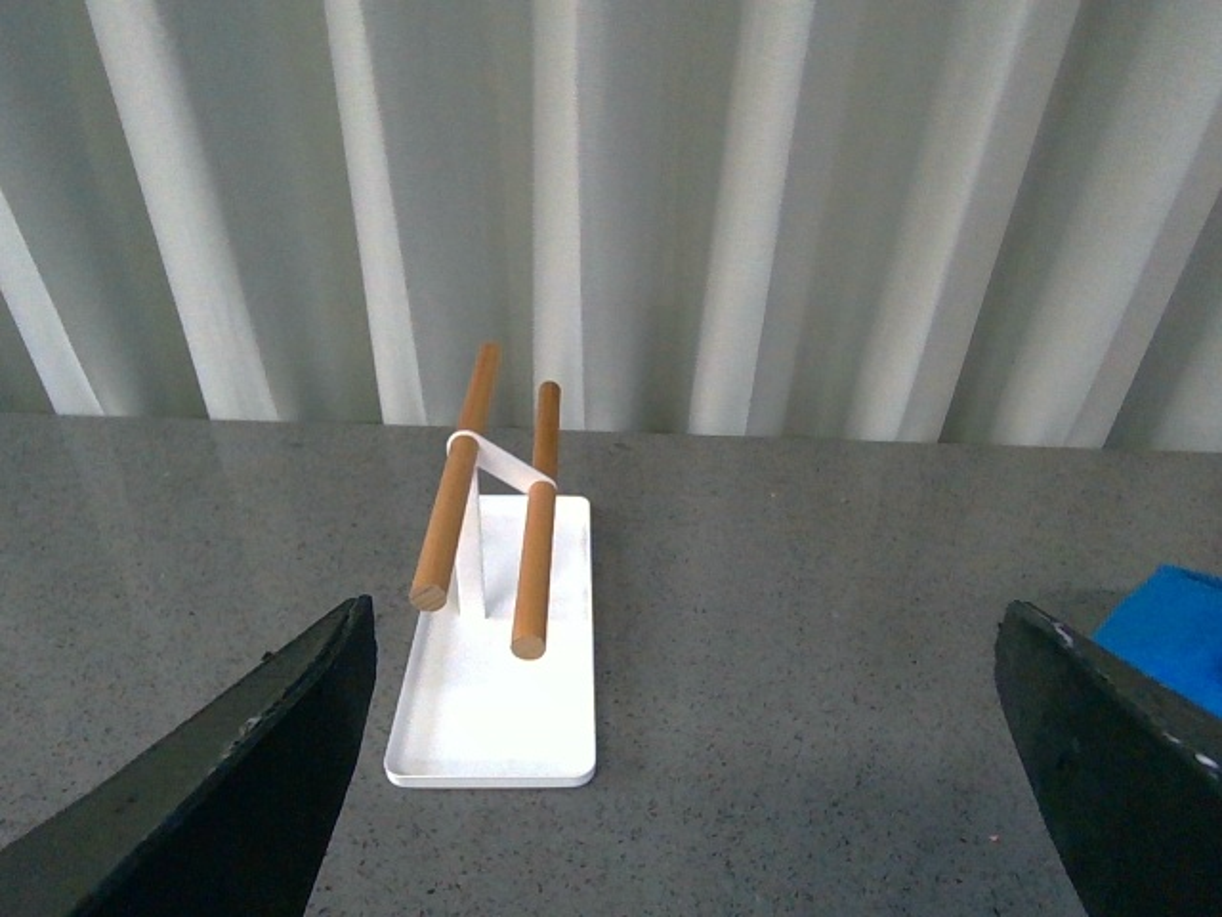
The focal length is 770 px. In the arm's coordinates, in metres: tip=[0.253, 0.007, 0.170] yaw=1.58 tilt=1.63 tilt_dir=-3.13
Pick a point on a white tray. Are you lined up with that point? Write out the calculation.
White tray: pixel (485, 717)
Where the gripper would land if lowered straight down: below the image
Offset right in the image ≈ -0.071 m
Offset up in the image ≈ 0.232 m
Image right, in the arm's axes = (cos(yaw), sin(yaw)) = (cos(1.58), sin(1.58)) = (-0.009, 1.000)
Image up, in the arm's axes = (-sin(yaw), cos(yaw)) = (-1.000, -0.009)
Move = offset right · image right + offset up · image up = -0.071 · (-0.009, 1.000) + 0.232 · (-1.000, -0.009) = (-0.231, -0.073) m
New position = tip + move = (0.253, 0.007) + (-0.231, -0.073) = (0.022, -0.066) m
Distance to move = √((-0.231)² + (-0.073)²) = 0.242 m
Lined up (within 0.02 m)? 0.242 ≥ 0.02, so no
